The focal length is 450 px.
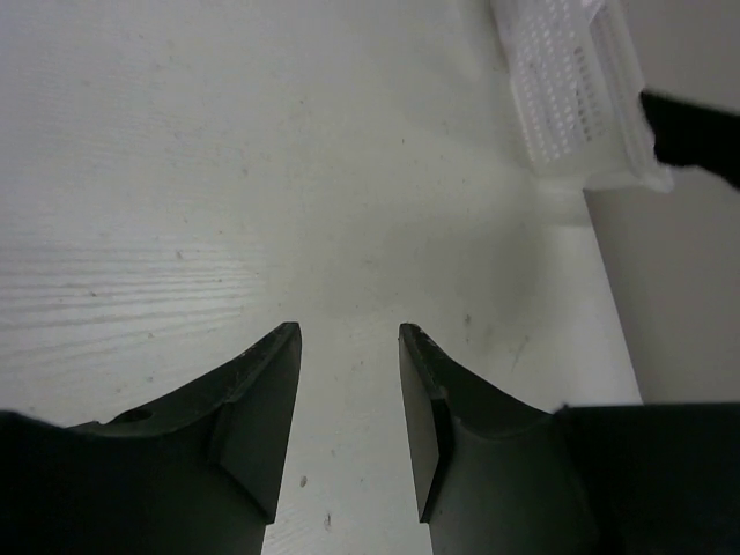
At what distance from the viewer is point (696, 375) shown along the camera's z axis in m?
0.626

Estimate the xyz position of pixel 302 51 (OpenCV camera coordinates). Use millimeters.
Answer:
(-42, -165, 318)

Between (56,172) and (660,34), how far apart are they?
77.0 centimetres

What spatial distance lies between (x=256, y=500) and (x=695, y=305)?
71.6 centimetres

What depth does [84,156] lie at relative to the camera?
0.204 metres

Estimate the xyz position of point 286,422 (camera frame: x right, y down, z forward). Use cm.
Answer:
(-2.2, 4.0, 13.1)

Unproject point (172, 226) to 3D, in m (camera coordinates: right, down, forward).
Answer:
(-0.095, -0.029, 0.225)

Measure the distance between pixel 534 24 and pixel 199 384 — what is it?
60.1 cm

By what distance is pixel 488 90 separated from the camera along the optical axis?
1.690ft

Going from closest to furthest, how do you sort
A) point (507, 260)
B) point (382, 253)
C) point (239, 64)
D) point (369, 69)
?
point (239, 64), point (382, 253), point (369, 69), point (507, 260)

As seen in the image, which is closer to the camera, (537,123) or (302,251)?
(302,251)

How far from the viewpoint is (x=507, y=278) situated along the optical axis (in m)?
0.446

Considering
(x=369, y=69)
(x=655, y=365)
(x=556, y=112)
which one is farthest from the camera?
(x=655, y=365)

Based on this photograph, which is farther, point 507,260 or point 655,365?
point 655,365

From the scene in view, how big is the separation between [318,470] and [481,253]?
10.07 inches

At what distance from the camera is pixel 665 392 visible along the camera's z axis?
0.652 metres

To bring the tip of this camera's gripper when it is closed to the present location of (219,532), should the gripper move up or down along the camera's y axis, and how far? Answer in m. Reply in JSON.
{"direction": "down", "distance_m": 0.026}

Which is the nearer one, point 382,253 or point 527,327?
point 382,253

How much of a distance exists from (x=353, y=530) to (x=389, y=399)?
0.081 meters

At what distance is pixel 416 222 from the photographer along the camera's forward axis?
1.195ft

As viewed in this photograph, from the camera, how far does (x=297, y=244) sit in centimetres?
27.6

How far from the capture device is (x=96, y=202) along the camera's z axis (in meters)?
0.203

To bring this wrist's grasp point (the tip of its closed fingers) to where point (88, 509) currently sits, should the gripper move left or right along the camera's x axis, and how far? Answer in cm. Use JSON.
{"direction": "left", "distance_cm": 2.3}

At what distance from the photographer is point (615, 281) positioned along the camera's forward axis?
68.7cm

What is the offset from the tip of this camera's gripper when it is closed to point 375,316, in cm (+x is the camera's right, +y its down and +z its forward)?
(1.4, 0.6, 15.9)

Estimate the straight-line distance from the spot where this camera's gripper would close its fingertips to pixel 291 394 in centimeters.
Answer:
2.6

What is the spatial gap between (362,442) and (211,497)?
21.7cm
